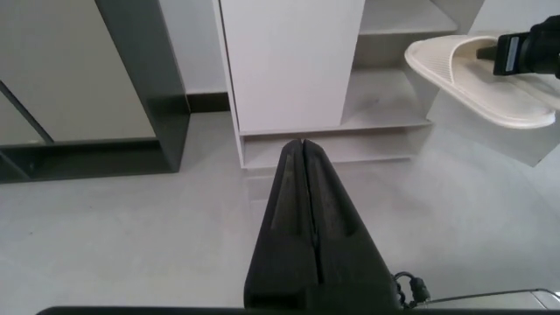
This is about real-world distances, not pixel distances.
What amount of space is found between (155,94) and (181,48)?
0.728 ft

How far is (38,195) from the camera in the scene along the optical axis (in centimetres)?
74.7

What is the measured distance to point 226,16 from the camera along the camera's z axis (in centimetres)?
48.7

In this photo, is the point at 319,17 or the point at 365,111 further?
the point at 365,111

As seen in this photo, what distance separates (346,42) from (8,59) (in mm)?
626

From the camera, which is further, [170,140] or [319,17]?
[170,140]

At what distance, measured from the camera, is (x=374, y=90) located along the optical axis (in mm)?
797

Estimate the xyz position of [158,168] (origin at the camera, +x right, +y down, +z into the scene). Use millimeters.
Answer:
(-333, 19, 784)

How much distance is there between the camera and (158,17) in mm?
712

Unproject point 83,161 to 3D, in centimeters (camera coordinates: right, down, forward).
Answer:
(-55.0, -0.1, 79.2)

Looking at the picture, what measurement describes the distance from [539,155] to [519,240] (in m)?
0.231

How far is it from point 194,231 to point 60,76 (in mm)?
423

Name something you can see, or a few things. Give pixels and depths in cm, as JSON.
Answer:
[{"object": "floor", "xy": [131, 228], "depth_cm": 68.8}]

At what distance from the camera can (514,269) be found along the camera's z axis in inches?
24.74

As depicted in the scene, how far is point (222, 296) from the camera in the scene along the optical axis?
588 millimetres

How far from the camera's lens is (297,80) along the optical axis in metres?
0.597

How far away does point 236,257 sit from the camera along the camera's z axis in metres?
0.642
